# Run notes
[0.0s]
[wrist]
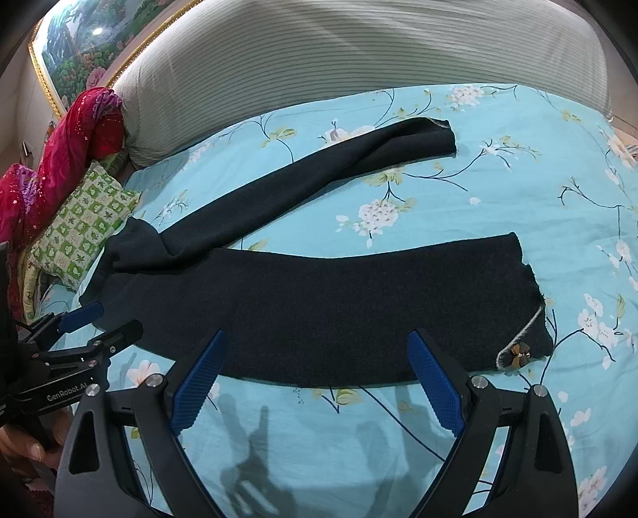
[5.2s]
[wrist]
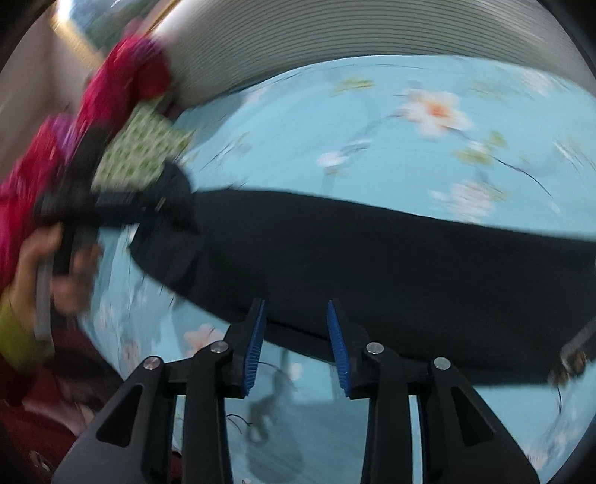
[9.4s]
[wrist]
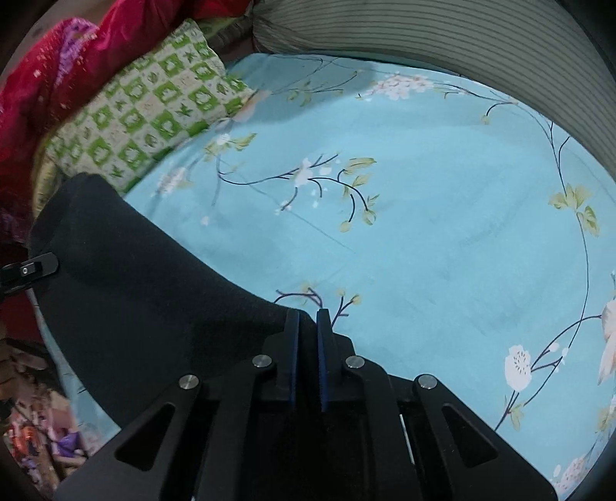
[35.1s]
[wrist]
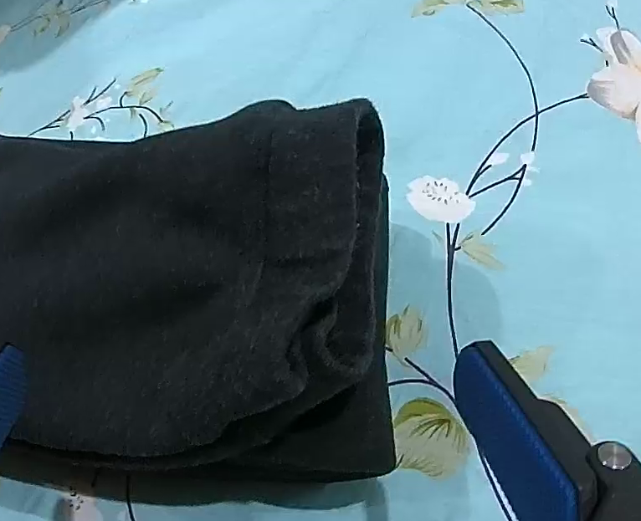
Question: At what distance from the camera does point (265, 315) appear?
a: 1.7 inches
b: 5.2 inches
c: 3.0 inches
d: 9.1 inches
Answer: b

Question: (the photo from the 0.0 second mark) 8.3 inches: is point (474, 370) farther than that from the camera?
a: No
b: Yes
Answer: a

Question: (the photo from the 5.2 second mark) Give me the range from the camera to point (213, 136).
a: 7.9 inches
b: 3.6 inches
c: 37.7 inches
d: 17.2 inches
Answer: d

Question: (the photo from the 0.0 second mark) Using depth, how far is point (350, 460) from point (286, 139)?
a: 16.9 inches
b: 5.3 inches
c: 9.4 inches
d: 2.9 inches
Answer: a

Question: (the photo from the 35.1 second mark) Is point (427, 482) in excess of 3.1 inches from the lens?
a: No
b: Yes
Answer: b

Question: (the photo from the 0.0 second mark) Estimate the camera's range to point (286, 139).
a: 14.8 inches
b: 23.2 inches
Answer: a

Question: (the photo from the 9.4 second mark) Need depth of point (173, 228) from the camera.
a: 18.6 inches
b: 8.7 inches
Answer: b

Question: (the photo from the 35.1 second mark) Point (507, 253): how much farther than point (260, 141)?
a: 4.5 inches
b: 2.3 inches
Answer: b

